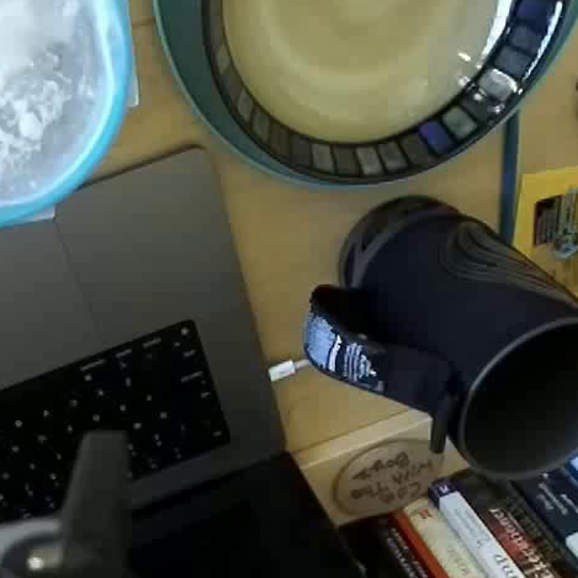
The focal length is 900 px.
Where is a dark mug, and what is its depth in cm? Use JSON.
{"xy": [451, 332], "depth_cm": 47.1}
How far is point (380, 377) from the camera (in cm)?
49.6
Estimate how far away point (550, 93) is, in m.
0.568
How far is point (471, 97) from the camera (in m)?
0.513
